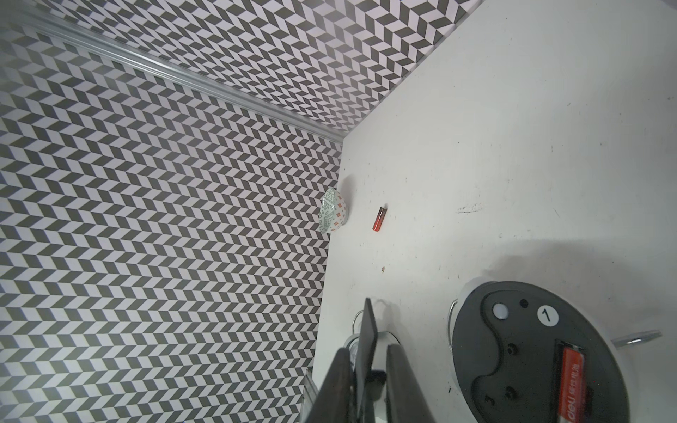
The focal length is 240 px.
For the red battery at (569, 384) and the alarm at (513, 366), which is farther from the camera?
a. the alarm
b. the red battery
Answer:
a. the alarm
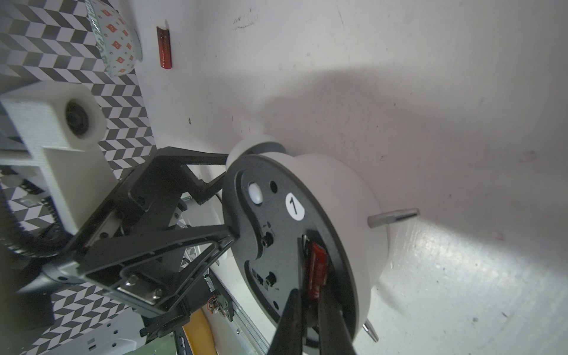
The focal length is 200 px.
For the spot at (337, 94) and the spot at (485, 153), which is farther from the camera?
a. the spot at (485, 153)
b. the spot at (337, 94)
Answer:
b. the spot at (337, 94)
